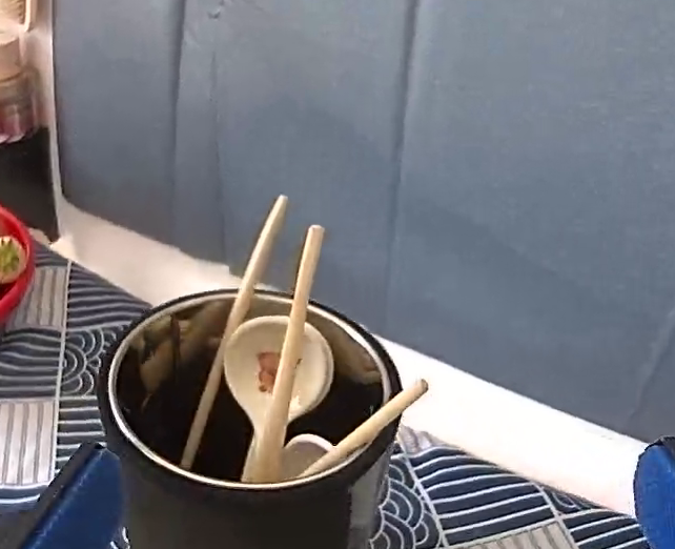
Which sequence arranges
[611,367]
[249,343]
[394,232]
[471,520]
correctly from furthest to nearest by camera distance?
1. [394,232]
2. [611,367]
3. [471,520]
4. [249,343]

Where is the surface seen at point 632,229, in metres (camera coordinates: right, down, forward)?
(0.174, -0.026, 0.355)

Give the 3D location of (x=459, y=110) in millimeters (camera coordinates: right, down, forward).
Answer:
(74, -100, 381)

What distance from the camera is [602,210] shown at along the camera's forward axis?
1.182 feet

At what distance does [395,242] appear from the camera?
0.45 m

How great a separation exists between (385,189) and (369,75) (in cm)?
7.9

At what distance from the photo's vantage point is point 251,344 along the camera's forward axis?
264 millimetres

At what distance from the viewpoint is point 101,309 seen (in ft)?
1.61

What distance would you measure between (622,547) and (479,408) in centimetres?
14.4

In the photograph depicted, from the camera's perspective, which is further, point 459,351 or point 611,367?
point 459,351

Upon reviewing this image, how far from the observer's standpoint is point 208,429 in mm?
270

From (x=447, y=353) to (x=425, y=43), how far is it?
22.3cm

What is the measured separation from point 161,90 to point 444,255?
0.27 meters

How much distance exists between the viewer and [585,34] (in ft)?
1.05

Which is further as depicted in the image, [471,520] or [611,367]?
[611,367]

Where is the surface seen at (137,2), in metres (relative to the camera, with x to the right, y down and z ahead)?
(-0.167, -0.223, 0.483)

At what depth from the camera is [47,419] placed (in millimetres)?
392

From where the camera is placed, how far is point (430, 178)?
413mm

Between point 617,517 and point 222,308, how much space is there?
0.948 ft

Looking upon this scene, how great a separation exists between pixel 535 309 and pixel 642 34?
0.628 feet

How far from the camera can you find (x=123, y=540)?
1.072ft

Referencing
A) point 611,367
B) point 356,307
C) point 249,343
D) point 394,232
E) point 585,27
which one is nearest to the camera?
point 249,343

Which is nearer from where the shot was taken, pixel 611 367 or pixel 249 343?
pixel 249 343
